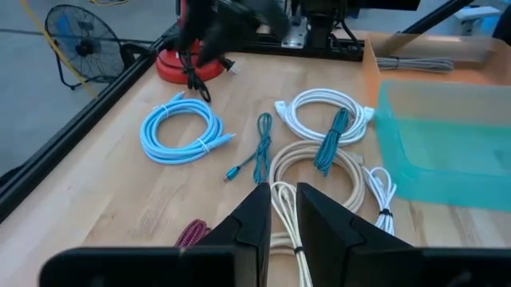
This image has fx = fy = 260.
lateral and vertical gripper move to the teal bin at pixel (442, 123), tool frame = 29.7 cm to the right; 5.4 cm down.
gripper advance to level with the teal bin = 31.8 cm.
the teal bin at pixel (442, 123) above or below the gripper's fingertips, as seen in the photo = Above.
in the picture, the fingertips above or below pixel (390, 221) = Above.
